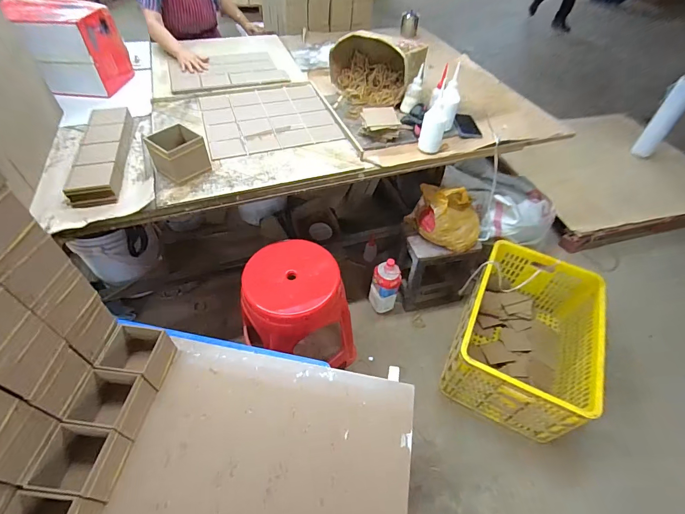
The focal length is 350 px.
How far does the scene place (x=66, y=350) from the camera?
0.704m

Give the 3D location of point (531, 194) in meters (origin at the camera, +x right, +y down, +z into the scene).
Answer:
(0.825, -0.274, 1.525)

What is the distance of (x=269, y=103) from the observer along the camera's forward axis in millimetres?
1309

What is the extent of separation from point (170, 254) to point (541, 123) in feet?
5.329

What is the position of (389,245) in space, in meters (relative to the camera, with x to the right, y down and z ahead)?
(0.237, -0.060, 1.785)

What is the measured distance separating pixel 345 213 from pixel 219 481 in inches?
52.58

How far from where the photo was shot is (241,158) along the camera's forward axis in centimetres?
108.2

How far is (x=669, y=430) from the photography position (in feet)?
4.321

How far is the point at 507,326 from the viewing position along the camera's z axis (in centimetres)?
147.3

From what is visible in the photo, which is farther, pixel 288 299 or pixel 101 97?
pixel 101 97

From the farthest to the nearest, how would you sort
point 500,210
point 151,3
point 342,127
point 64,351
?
point 151,3
point 500,210
point 342,127
point 64,351

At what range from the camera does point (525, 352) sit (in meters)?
1.349

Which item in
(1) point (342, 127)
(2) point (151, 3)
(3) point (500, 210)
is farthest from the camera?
(2) point (151, 3)

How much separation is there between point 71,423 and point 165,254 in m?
0.972

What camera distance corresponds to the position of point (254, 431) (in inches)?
32.08

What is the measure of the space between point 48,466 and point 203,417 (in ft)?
0.951

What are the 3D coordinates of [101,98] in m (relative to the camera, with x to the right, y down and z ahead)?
(-0.889, -0.584, 1.291)

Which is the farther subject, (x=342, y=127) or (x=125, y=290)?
(x=125, y=290)

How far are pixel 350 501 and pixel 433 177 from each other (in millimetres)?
1235

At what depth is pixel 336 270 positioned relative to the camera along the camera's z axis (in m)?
1.112

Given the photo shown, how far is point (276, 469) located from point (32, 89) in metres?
1.305

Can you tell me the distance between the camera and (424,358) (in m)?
1.449

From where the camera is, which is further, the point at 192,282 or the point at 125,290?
the point at 192,282
